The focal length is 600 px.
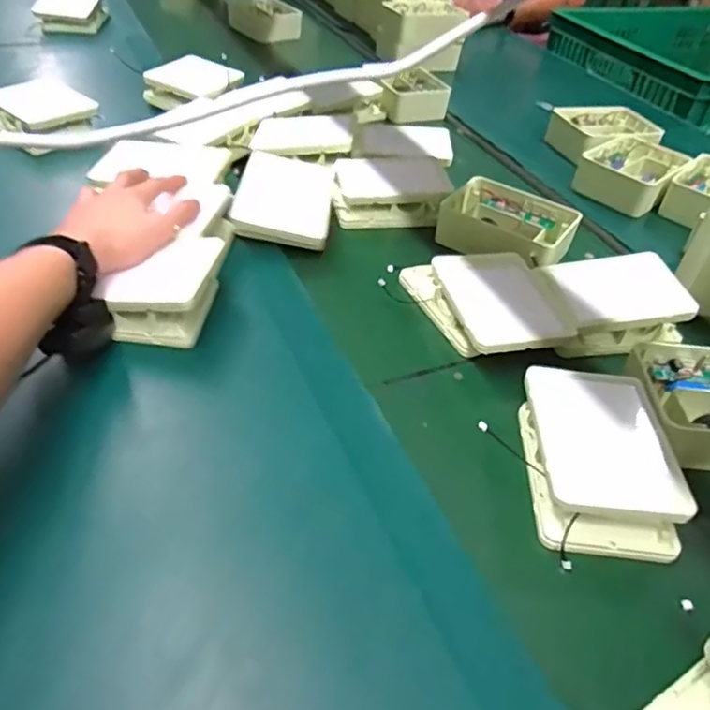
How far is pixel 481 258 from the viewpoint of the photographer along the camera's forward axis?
629 millimetres

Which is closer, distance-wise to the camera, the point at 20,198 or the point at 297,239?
the point at 297,239

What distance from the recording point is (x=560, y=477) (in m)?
0.43

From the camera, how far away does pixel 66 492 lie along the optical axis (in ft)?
1.37

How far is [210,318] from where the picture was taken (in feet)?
1.85

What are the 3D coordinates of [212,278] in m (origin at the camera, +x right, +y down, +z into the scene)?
(-0.141, -0.075, 0.596)

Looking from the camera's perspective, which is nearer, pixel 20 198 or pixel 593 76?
pixel 20 198

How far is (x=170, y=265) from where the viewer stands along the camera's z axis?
554 mm

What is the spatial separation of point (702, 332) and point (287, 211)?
1.484ft

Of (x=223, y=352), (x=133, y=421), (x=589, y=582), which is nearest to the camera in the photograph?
(x=589, y=582)

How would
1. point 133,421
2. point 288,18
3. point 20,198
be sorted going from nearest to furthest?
1. point 133,421
2. point 20,198
3. point 288,18

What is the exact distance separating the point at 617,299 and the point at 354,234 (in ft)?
1.02

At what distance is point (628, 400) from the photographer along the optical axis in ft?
1.60

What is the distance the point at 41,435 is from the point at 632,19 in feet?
5.17

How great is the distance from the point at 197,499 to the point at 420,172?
1.710ft

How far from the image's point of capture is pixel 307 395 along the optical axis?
0.52m

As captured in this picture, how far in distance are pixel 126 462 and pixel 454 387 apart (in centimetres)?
28.1

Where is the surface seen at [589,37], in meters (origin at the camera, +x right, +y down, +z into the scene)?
(0.497, -0.671, 1.280)

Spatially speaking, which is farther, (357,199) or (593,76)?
(593,76)

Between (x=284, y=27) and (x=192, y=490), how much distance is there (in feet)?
3.50

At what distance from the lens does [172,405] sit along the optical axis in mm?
492

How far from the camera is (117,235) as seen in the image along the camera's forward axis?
532mm

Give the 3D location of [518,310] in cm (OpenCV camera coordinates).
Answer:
(15.3, -4.2, 56.4)
